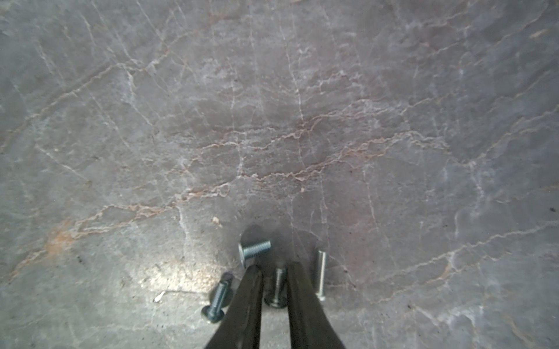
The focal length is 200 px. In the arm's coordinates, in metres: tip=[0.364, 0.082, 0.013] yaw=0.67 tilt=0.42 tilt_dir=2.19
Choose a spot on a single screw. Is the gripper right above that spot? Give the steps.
Single screw: at (276, 287)
Where the gripper would land: (276, 274)
Error right in the image ≈ 0.000 m
Error up in the image ≈ 0.006 m (measured in the arm's xy plane; from this camera angle, the point appears below the landing spot)
Image right, in the arm's axes = (cos(yaw), sin(yaw)) = (cos(0.67), sin(0.67)) = (0.784, 0.621)
Image up, in the arm's axes = (-sin(yaw), cos(yaw)) = (-0.621, 0.784)
Move = error right × image right + error up × image up = 0.000 × (0.784, 0.621) + 0.006 × (-0.621, 0.784) = (-0.004, 0.005) m
Target = tip + move = (0.364, 0.082) + (-0.004, 0.005) = (0.360, 0.087) m
Length of the move = √((-0.004)² + 0.005²) = 0.006 m
Lined up (within 0.02 m)? 0.006 < 0.02, so yes
